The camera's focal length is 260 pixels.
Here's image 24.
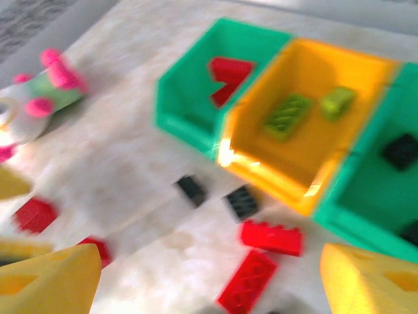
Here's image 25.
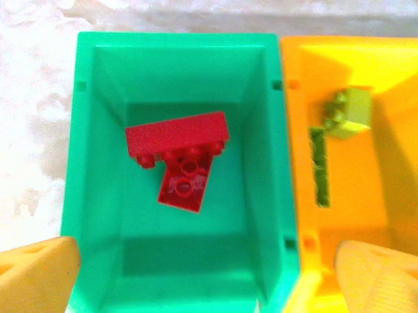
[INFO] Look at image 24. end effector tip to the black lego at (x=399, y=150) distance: 0.28 metres
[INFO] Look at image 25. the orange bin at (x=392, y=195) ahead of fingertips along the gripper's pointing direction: 0.11 metres
